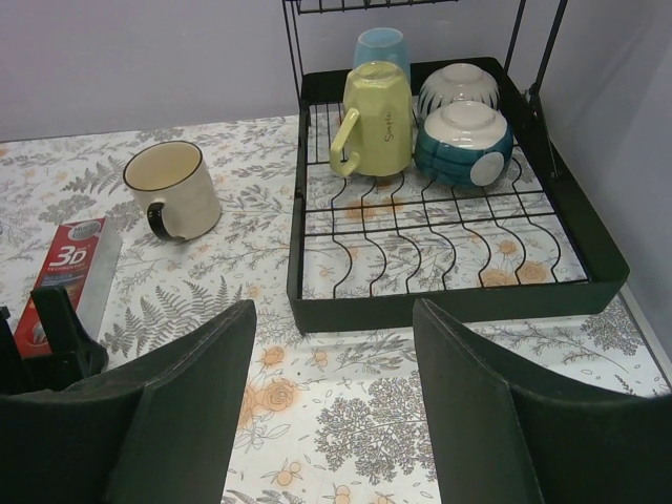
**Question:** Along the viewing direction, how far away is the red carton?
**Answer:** ~43.7 cm

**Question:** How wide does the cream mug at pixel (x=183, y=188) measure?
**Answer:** ~8.0 cm

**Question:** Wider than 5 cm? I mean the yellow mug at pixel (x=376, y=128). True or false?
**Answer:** True

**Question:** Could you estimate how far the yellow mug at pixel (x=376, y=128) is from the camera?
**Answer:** ~45.7 cm

